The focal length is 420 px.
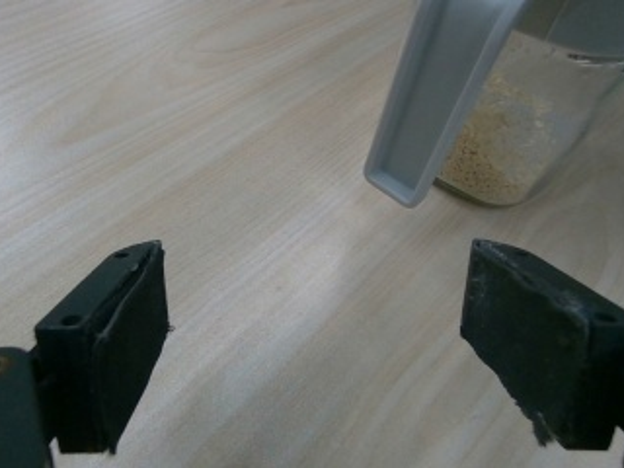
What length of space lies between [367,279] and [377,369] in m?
0.032

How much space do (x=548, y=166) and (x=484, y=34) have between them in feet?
0.248

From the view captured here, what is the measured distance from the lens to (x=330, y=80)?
8.45 inches

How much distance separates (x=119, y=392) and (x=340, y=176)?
0.127 meters

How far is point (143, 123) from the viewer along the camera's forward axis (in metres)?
0.183

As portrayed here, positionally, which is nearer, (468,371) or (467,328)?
(467,328)

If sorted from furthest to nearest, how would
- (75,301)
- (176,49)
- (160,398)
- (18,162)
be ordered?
1. (176,49)
2. (18,162)
3. (160,398)
4. (75,301)

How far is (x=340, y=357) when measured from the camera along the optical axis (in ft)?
0.437

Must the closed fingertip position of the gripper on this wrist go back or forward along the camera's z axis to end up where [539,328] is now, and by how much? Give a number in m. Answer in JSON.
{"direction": "back", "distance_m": 0.039}

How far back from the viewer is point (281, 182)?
0.173m

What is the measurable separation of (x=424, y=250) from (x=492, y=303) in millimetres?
74

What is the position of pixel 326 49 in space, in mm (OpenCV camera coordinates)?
(8, -100, 231)

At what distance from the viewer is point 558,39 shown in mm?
118

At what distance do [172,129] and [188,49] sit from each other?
0.205 ft

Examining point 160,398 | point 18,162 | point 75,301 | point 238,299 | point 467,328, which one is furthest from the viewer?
point 18,162

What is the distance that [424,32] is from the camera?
0.111 metres

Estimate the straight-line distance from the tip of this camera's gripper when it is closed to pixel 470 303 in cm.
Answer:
3.9

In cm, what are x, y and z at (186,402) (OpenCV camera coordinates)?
(-3.7, 4.9, 12.0)

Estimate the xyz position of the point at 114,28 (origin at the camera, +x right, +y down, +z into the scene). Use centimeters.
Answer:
(-10.9, -11.3, 22.4)

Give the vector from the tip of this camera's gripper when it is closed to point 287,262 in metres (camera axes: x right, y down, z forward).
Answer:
(-0.011, 0.003, 0.037)

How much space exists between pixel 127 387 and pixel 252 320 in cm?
6.6

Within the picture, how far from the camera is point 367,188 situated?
175 mm

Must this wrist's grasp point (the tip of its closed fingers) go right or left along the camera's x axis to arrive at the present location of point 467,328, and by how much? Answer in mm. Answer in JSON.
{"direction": "right", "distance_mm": 33}

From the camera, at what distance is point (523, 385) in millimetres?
79

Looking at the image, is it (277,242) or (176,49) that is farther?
(176,49)

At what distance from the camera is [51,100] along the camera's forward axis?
0.186m

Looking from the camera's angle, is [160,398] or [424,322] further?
[424,322]
